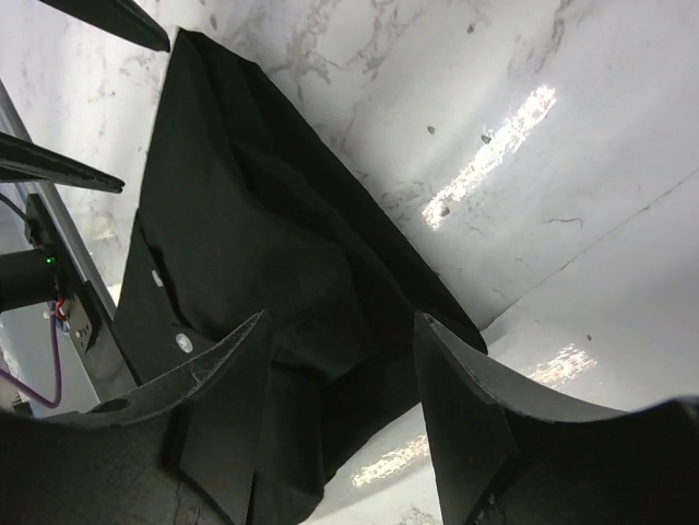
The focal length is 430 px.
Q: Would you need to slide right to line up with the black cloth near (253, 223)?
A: no
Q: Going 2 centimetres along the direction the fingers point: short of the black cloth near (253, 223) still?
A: yes
